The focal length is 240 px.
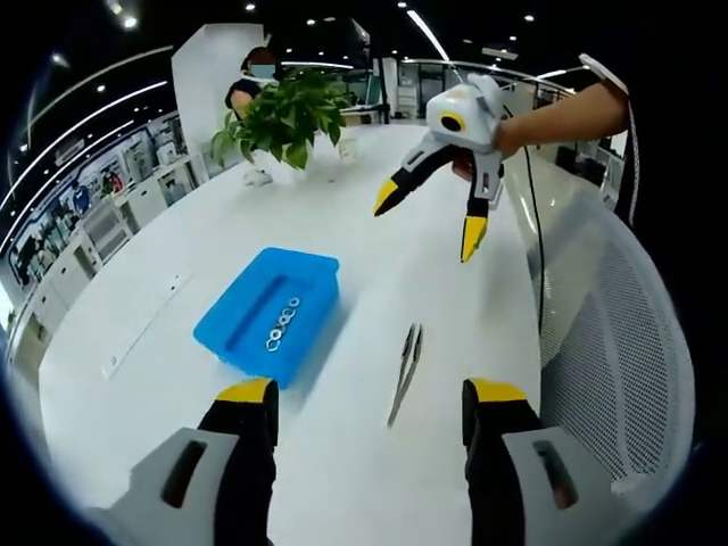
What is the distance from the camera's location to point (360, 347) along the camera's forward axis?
25.9cm

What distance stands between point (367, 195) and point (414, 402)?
1.521 feet

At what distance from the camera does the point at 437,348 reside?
251 mm

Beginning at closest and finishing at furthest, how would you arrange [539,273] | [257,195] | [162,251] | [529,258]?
[539,273]
[529,258]
[162,251]
[257,195]

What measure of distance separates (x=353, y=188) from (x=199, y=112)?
2.960 m

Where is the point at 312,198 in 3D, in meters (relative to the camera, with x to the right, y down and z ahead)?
(-0.137, -0.182, 0.556)

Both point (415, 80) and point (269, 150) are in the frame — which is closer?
point (269, 150)

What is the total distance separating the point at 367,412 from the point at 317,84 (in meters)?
0.711

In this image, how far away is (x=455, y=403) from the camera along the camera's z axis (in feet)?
0.661

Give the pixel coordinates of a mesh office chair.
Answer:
[631, 330]

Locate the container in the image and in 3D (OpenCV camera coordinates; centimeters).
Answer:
[267, 313], at (-13.4, 5.4, 29.7)

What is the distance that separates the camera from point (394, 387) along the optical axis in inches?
8.75

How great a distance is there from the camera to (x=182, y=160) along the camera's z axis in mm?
1948

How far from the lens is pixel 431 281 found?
32.8 centimetres

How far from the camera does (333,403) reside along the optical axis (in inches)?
8.33

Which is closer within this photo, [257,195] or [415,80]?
[257,195]

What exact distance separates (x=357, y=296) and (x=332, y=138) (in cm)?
48.6

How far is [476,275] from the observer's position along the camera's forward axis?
33.1 centimetres

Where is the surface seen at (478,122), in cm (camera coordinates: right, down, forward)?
(10.7, -14.7, 18.2)
